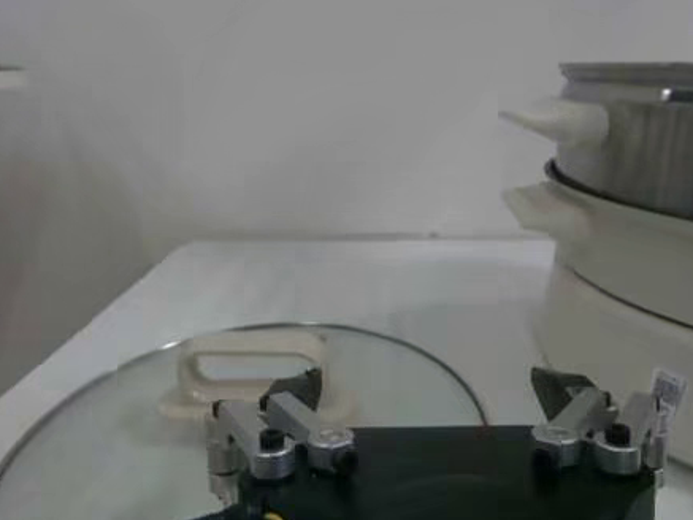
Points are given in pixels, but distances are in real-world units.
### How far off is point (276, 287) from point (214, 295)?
about 61 mm

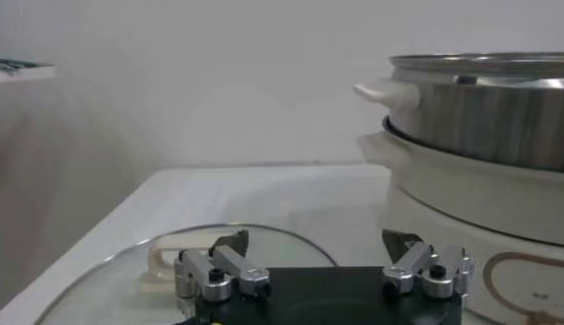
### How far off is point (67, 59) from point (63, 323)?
about 524 mm

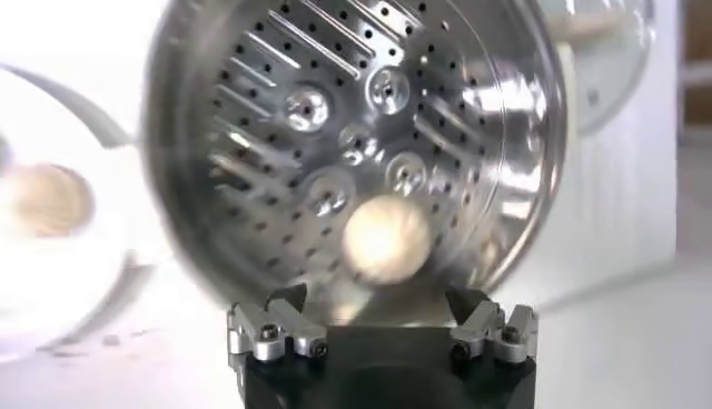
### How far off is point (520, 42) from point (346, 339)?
about 296 mm

